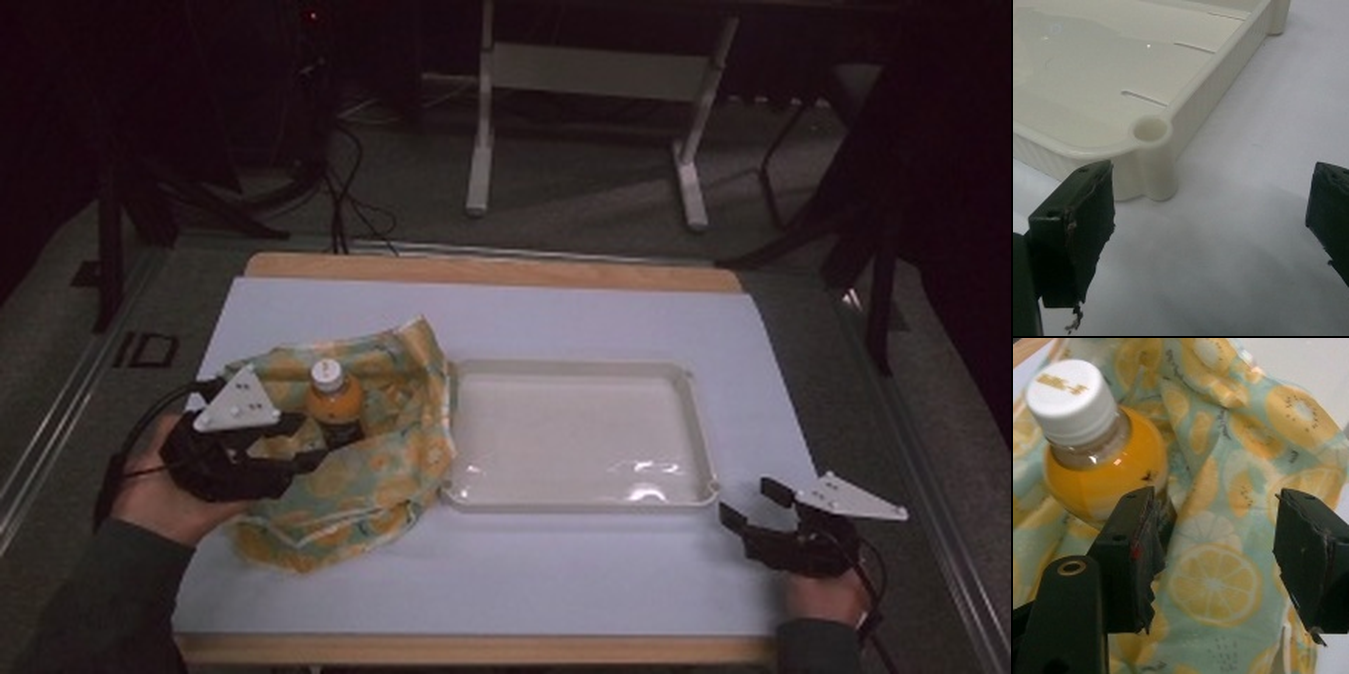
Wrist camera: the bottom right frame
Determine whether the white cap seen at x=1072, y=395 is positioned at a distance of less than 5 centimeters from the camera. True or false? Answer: False
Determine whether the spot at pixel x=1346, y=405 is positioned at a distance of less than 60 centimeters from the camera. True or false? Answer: True
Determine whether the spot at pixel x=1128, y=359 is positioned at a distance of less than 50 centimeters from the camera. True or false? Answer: True
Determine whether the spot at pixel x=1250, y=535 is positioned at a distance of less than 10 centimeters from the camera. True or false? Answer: False
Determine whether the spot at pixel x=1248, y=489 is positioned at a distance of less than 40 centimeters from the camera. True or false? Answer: True
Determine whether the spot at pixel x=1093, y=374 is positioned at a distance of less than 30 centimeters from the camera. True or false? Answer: True
